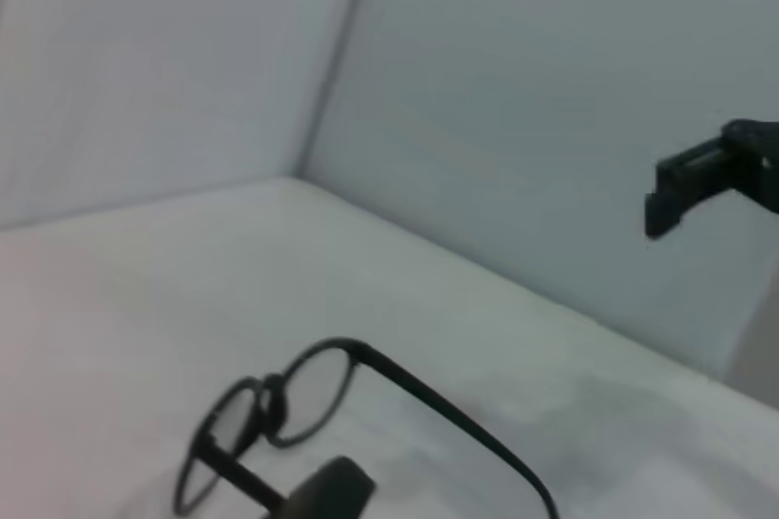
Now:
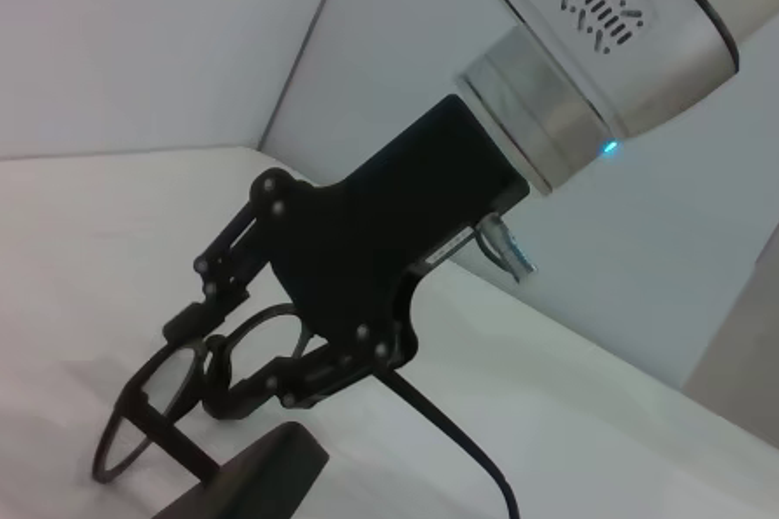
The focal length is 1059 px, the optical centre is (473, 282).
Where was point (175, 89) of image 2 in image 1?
[219, 135]
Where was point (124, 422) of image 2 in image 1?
[197, 461]
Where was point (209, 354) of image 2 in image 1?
[267, 392]
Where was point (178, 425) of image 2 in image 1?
[243, 461]
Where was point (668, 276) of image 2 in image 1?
[698, 272]
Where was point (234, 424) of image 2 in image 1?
[294, 452]
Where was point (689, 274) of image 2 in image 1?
[718, 269]
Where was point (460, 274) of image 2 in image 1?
[499, 284]
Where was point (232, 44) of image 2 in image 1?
[268, 87]
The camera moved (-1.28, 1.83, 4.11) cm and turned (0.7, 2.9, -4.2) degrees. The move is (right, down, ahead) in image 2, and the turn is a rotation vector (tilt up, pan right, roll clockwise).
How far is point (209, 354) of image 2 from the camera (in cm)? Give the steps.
Same point in image 1: (267, 392)
Lens distortion: small
With the camera's turn undone = (267, 392) rotated by (-0.7, -2.9, 4.2) degrees = (202, 389)
Disparity in y = 389 − 354 = 35 px
Pixels from centre = 389 − 282 = 107 px
Depth = (focal length × move down − pixels from centre × move ahead) / disparity = (1059 × 1.83 − 107 × 4.11) / 35 = (1937.97 − 439.77) / 35 = 1498.2 / 35 = 42.8 cm
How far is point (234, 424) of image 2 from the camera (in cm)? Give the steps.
Same point in image 1: (294, 452)
Lens distortion: small
With the camera's turn undone = (294, 452) rotated by (-0.7, -2.9, 4.2) degrees = (225, 451)
Disparity in y = 451 − 424 = 27 px
Pixels from centre = 451 − 282 = 169 px
Depth = (focal length × move down − pixels from centre × move ahead) / disparity = (1059 × 1.83 − 169 × 4.11) / 27 = (1937.97 − 694.59) / 27 = 1243.38 / 27 = 46.1 cm
